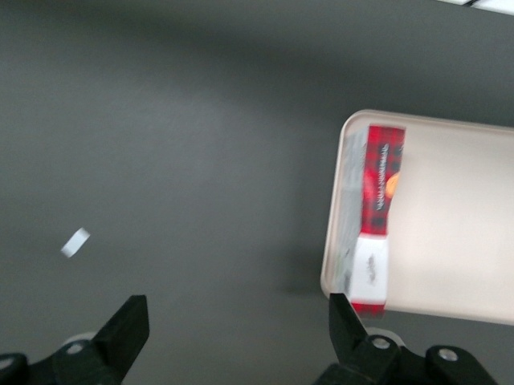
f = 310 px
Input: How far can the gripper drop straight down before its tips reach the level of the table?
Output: 27.9cm
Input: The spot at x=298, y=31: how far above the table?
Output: 0.0cm
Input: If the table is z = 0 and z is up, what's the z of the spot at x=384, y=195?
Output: 10.6cm
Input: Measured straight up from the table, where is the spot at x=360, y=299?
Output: 9.5cm
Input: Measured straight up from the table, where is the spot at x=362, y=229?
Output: 9.8cm
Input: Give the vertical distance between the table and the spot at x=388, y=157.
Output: 10.8cm
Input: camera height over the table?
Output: 44.0cm
